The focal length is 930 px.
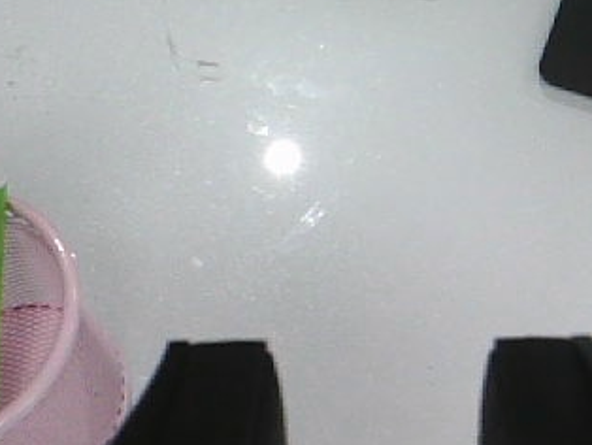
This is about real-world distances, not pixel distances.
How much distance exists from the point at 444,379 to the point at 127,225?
0.152m

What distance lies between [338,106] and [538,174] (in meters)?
0.099

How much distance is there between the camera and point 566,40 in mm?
446

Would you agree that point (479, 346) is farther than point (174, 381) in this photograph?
Yes

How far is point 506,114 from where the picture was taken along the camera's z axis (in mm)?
432

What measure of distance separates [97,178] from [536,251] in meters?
0.198

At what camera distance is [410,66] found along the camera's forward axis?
44.6cm

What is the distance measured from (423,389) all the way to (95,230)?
15.7 cm

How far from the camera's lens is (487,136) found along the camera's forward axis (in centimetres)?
42.6

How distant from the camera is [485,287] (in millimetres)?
393

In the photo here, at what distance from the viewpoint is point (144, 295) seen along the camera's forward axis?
0.399m

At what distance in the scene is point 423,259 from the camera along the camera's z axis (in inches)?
15.77

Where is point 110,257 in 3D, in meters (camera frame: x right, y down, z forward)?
(-0.079, 0.015, 0.408)

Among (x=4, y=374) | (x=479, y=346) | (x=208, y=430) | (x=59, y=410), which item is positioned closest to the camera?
(x=208, y=430)

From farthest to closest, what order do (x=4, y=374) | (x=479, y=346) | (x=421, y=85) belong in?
1. (x=421, y=85)
2. (x=479, y=346)
3. (x=4, y=374)

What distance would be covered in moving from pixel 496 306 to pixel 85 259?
17.6 centimetres

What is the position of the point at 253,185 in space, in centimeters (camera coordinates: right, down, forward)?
(-1.9, -1.7, 42.0)

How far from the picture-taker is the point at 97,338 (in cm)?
34.2

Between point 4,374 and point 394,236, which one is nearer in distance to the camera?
point 4,374

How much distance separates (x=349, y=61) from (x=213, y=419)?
37.2 centimetres

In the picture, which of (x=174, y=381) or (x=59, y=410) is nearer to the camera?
(x=174, y=381)

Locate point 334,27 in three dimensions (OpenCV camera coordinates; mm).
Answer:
(19, -98, 458)

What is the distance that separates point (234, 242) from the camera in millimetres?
408
